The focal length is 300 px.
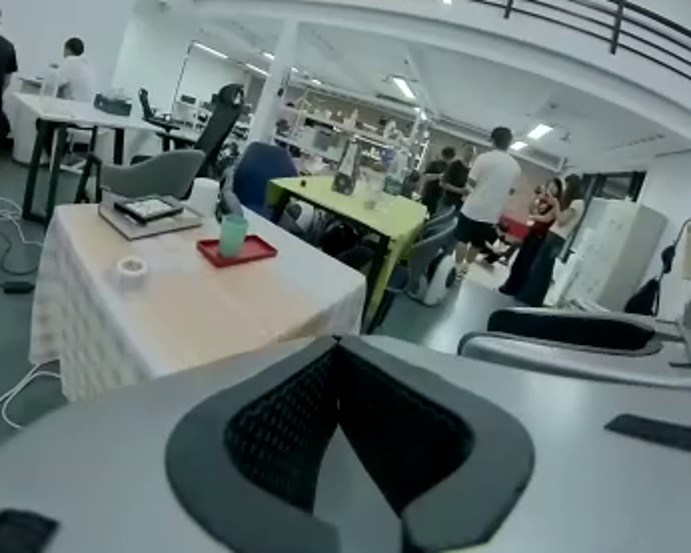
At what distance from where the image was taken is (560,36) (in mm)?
2049

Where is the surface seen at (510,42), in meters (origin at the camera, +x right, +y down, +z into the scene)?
(1.769, -2.284, 2.266)

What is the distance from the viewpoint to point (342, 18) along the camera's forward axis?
273.6 cm

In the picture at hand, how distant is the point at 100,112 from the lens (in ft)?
3.982

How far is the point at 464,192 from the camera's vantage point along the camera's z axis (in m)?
3.451

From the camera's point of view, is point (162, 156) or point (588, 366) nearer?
point (588, 366)

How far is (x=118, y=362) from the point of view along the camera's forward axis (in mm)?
431

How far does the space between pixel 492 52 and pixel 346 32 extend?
2097 millimetres

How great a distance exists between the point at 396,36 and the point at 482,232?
2408 mm

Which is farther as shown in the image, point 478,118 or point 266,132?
point 478,118

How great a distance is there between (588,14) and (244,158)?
392.6 centimetres

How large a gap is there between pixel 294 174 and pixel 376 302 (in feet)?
3.270

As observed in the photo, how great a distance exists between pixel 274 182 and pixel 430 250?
2.443 ft

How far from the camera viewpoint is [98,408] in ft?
0.204

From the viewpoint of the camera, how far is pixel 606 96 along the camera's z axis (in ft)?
7.012

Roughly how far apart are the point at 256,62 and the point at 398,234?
533.8 centimetres

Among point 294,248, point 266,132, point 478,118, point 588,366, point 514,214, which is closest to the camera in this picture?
point 588,366

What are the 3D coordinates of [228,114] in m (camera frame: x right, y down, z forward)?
(-0.769, -1.018, 1.671)

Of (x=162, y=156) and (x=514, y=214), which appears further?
(x=514, y=214)

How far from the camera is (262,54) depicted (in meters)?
4.355

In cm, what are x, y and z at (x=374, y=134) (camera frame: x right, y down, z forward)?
(35.4, -163.6, 323.2)

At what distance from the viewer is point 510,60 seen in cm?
234.7

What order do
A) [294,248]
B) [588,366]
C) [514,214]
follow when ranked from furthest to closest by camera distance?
[514,214], [294,248], [588,366]
